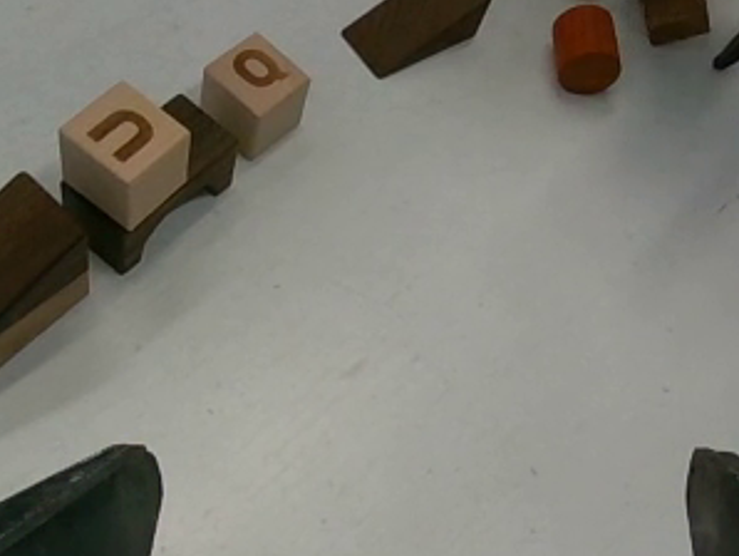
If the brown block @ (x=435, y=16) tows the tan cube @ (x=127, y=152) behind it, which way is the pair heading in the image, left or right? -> Right
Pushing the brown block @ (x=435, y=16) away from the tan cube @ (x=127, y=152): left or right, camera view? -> Right
